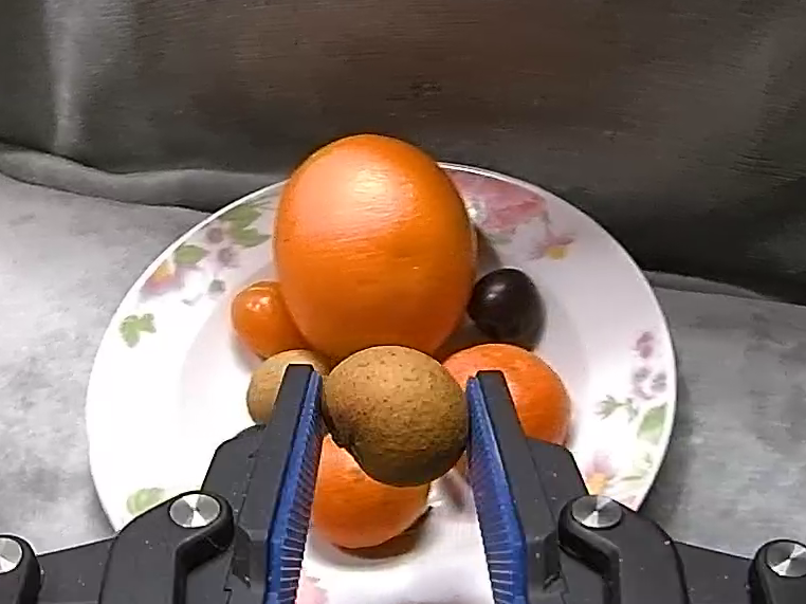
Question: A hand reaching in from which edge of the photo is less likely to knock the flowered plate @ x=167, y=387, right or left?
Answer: right

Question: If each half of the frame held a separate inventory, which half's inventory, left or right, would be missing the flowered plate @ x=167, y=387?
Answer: right

